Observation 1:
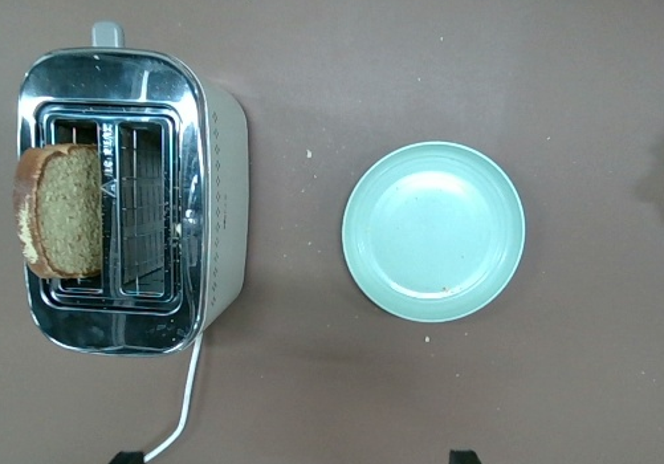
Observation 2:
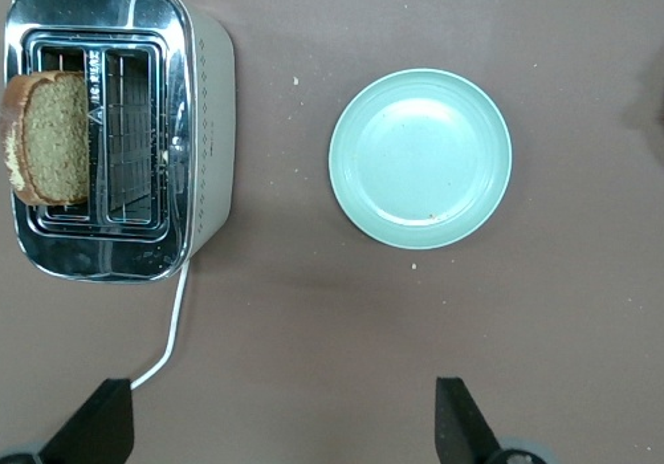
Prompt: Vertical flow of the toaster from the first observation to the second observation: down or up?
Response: Up.

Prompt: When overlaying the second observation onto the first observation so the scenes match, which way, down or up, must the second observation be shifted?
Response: Down.

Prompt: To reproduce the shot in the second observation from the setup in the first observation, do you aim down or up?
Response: Down.

